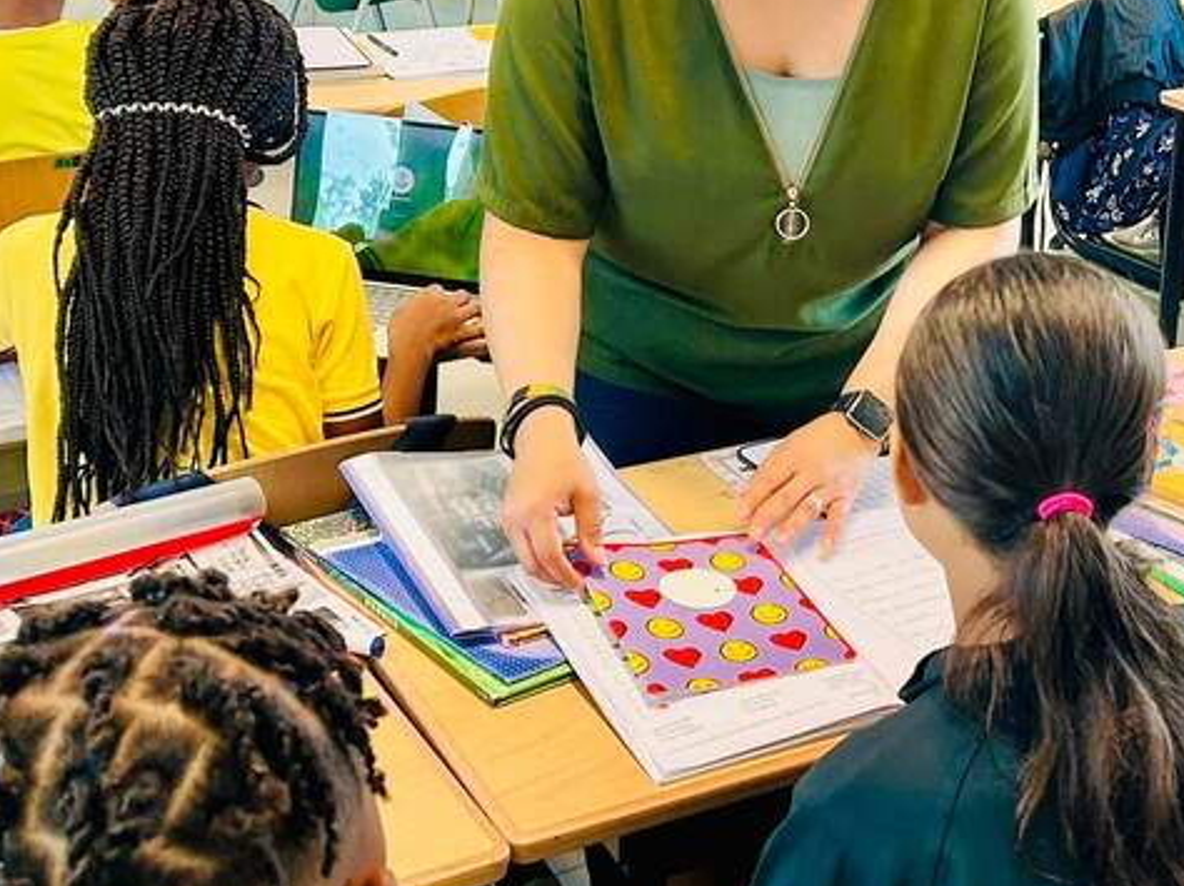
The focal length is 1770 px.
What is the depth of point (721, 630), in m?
1.531
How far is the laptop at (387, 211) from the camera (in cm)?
290.4
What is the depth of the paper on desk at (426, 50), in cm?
373.4
